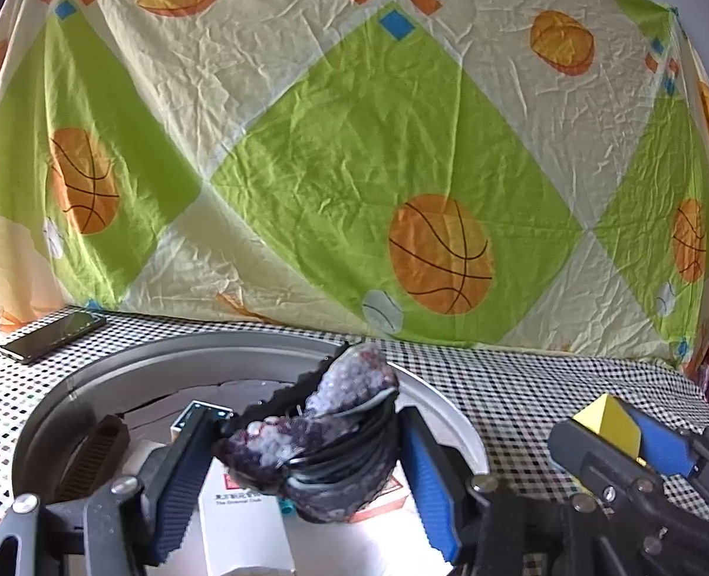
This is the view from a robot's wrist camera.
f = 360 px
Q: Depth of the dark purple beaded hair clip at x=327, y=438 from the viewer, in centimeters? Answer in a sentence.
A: Its depth is about 9.6 cm.
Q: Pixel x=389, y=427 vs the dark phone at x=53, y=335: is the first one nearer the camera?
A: yes
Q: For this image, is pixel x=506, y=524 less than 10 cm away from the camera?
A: yes
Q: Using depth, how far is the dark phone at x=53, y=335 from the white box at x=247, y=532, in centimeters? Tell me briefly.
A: Around 40.3 cm, point to point.
